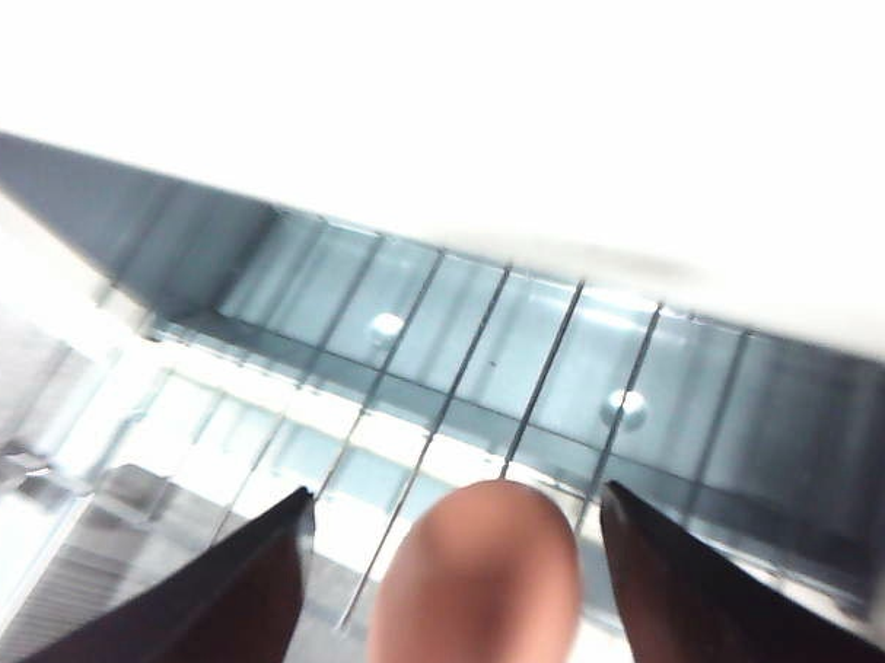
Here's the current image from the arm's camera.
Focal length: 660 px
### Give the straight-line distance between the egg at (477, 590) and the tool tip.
It's 2.0 cm.

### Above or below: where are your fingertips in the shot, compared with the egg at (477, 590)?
The fingertips appear above the egg at (477, 590) in the shot.

